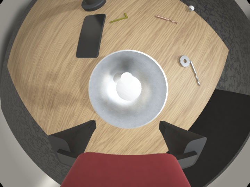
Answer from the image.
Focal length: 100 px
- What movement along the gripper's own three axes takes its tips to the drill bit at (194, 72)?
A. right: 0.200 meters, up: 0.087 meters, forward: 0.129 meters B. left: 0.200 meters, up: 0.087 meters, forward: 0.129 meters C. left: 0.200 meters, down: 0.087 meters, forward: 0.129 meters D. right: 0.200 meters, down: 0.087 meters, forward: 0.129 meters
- A. right: 0.200 meters, up: 0.087 meters, forward: 0.129 meters
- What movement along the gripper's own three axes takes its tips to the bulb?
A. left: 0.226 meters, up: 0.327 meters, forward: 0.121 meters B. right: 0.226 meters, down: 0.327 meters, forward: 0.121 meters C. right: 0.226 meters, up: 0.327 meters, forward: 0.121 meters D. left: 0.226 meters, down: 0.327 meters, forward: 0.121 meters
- C. right: 0.226 meters, up: 0.327 meters, forward: 0.121 meters
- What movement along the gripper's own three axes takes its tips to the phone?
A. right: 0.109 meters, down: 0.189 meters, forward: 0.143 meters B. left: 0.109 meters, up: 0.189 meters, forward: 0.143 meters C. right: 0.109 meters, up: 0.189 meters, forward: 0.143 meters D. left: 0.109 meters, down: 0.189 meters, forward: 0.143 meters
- B. left: 0.109 meters, up: 0.189 meters, forward: 0.143 meters
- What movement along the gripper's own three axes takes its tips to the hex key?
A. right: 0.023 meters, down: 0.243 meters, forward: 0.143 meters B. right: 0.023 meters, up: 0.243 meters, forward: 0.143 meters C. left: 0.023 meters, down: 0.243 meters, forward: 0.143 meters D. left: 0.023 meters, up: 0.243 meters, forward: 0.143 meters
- D. left: 0.023 meters, up: 0.243 meters, forward: 0.143 meters
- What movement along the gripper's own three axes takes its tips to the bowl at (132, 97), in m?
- right: 0.011 meters, up: 0.010 meters, forward: 0.139 meters
